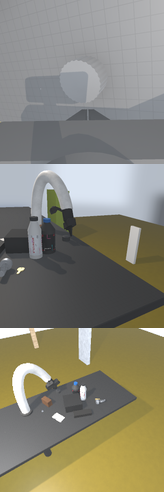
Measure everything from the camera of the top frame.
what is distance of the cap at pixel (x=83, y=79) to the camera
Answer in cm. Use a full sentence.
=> Looking through the camera, the cap at pixel (x=83, y=79) is about 13.1 centimeters away.
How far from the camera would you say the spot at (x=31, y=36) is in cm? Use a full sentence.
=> The spot at (x=31, y=36) lies at roughly 16.8 centimeters from the camera.
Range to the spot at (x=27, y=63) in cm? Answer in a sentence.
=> The camera's distance to the spot at (x=27, y=63) comes out to 18.4 centimeters.
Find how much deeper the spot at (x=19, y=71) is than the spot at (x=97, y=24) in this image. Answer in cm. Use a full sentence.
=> The spot at (x=19, y=71) is more remote from the camera than the spot at (x=97, y=24) by 6.3 centimeters.
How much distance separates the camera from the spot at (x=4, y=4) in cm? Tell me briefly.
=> The spot at (x=4, y=4) sits 16.9 centimeters from the camera.
